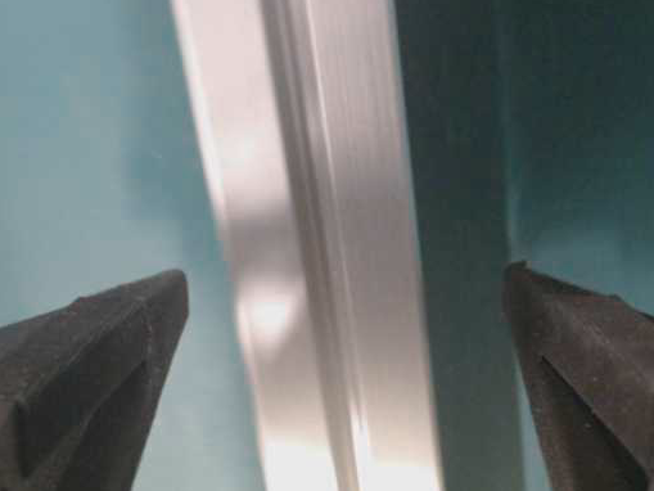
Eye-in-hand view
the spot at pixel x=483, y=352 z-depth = 183mm
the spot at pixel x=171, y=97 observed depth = 172mm
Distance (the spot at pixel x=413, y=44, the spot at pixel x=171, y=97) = 50mm
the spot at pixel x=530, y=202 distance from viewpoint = 171mm
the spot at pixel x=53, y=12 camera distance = 168mm
